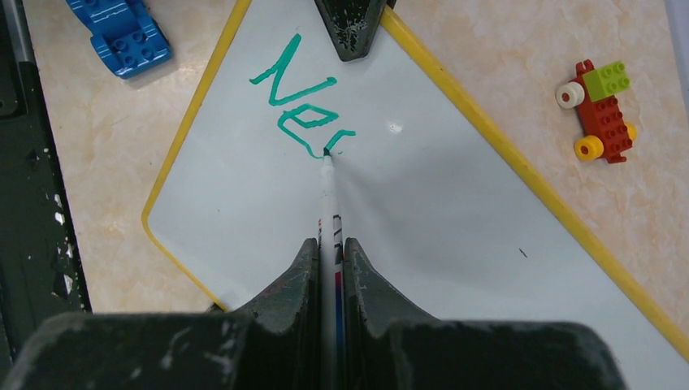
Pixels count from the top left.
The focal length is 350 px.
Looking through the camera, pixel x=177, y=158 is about 0.239 meters away.
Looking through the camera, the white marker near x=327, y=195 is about 0.156 meters away.
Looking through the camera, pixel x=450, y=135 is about 0.149 meters away.
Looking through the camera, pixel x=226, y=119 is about 0.200 meters away.
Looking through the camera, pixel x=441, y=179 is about 0.161 meters away.
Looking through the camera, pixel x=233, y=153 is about 0.212 meters away.
